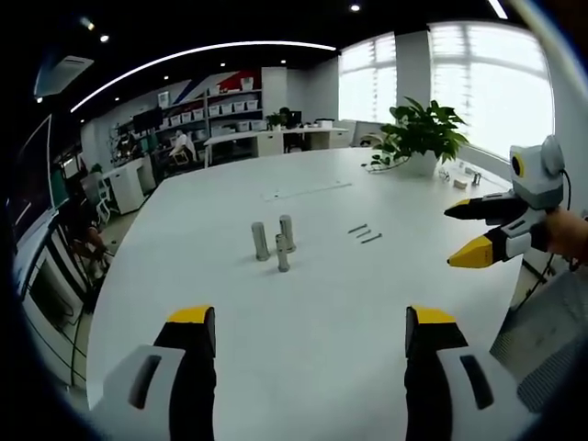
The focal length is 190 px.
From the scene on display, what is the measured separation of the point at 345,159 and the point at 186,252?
33.51 inches

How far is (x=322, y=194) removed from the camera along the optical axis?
1.816 ft

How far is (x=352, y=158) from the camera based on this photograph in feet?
3.201

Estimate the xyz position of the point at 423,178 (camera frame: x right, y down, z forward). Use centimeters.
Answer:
(50.6, -19.5, 71.9)

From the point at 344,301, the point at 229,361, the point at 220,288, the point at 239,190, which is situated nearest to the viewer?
the point at 229,361

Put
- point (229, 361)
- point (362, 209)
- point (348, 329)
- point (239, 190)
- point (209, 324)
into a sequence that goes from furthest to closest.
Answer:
1. point (239, 190)
2. point (362, 209)
3. point (348, 329)
4. point (229, 361)
5. point (209, 324)

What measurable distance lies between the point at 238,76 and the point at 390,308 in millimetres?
5975

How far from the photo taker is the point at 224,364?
16.3 cm

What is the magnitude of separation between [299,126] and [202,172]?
3171 millimetres

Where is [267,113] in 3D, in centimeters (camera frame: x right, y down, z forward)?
(-105.5, -303.2, 467.2)

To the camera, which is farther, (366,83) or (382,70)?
(366,83)

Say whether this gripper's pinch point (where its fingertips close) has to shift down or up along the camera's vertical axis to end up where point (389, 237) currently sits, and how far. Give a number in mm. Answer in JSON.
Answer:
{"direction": "up", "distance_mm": 31}

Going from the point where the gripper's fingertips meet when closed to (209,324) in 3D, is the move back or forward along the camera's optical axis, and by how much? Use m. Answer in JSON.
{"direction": "back", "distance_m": 0.035}

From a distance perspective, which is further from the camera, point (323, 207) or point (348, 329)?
point (323, 207)

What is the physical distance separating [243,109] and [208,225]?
5.149 meters

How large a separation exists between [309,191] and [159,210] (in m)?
0.496

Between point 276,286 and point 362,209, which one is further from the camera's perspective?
point 362,209

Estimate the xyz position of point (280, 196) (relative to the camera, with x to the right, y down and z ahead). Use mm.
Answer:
(-73, -79, 549)

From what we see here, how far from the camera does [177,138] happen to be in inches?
137.23

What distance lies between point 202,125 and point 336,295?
17.531ft

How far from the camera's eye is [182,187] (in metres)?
0.680

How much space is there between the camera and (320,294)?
258 millimetres

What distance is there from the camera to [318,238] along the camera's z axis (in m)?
0.373

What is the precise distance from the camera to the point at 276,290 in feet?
0.869

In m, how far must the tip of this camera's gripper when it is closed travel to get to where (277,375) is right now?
0.116

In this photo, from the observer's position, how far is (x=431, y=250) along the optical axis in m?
0.325

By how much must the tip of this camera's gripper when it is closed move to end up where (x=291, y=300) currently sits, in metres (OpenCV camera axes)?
(-0.023, 0.046, 0.134)
